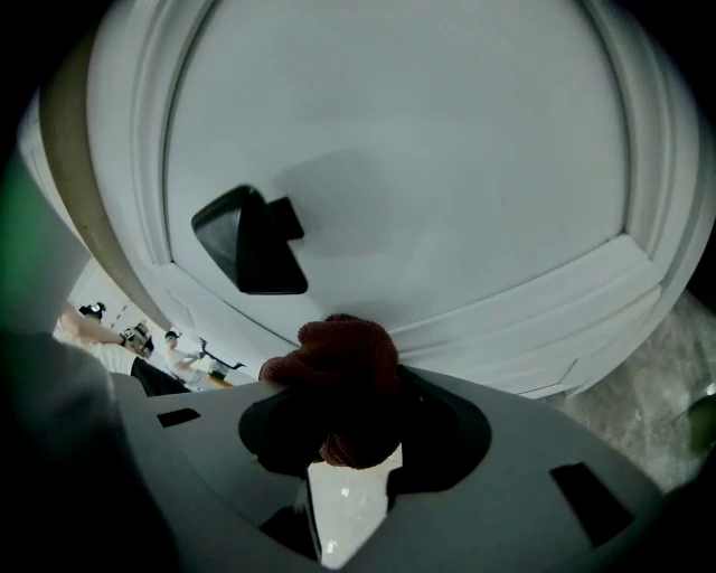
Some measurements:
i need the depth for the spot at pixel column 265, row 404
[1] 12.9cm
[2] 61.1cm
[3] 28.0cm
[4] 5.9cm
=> [4] 5.9cm
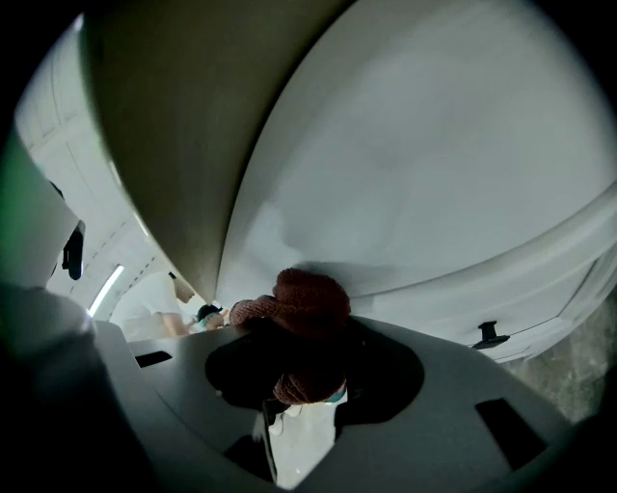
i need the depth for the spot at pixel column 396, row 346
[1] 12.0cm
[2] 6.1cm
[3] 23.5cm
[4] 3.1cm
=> [2] 6.1cm
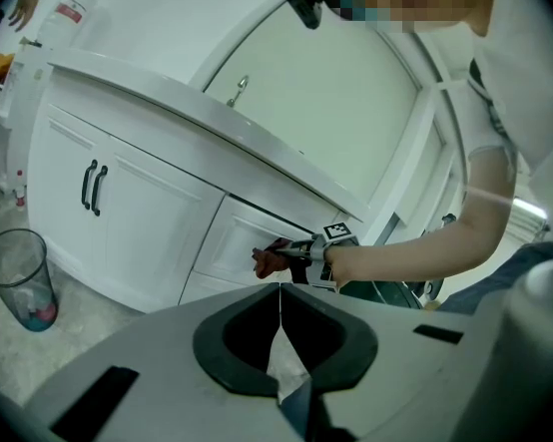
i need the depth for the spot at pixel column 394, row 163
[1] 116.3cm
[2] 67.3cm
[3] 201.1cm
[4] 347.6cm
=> [1] 116.3cm
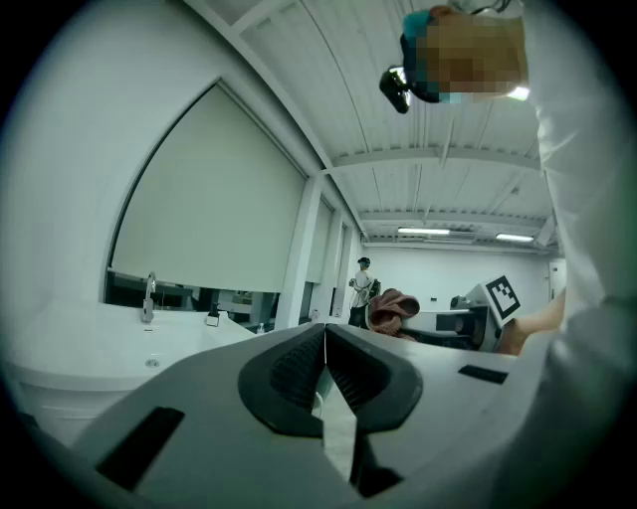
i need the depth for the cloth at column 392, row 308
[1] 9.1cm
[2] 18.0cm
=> [2] 18.0cm
